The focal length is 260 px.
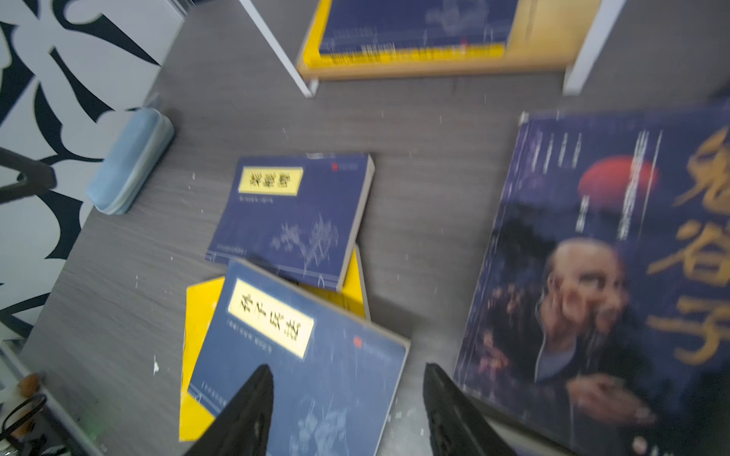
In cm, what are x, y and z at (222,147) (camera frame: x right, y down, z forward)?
(-19.0, -11.8, 38.7)

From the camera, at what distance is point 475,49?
0.710 ft

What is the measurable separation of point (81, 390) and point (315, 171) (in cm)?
42.4

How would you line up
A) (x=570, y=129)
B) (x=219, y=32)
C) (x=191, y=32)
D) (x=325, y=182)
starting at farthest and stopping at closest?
(x=191, y=32), (x=219, y=32), (x=325, y=182), (x=570, y=129)

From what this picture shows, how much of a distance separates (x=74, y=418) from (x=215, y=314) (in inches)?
11.31

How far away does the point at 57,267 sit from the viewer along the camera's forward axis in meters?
0.50

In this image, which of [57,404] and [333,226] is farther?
[57,404]

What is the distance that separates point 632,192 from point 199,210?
0.44 m

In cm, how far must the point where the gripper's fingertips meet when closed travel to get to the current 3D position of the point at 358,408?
12.2

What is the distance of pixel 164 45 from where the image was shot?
1.955 ft

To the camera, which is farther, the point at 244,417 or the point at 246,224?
the point at 246,224

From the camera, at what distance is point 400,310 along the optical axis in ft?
0.74

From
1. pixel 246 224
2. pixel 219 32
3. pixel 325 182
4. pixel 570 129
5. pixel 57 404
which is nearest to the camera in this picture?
pixel 570 129

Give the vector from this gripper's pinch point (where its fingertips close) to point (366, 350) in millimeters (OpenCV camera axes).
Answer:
(15, 35, 100)

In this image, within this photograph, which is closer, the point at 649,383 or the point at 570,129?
the point at 649,383

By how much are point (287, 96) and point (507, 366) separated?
382 millimetres

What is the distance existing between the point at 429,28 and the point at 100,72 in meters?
0.64

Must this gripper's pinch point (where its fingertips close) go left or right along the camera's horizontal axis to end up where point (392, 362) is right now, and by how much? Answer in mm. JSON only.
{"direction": "right", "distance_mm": 34}

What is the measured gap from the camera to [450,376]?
8.5 centimetres

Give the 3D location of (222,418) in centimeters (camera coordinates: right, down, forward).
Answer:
(-3.3, 4.6, 6.7)

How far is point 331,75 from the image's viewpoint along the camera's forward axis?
305 mm

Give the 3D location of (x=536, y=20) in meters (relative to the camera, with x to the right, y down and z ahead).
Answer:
(0.160, -0.167, 0.217)

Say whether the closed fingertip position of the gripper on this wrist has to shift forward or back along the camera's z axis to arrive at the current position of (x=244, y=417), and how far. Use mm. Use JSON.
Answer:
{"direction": "back", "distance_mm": 26}

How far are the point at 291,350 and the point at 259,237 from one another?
12.3 cm

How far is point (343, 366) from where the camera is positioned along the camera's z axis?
0.657 ft

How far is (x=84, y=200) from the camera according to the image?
1.703 feet

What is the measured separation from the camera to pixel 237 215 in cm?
31.2
